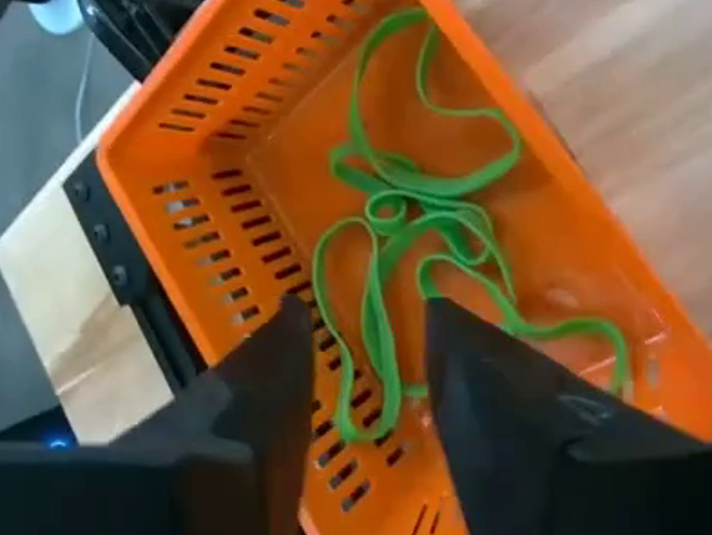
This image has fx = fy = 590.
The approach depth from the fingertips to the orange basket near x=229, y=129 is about 0.103 m.
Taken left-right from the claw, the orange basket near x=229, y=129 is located 0.040 m to the left.
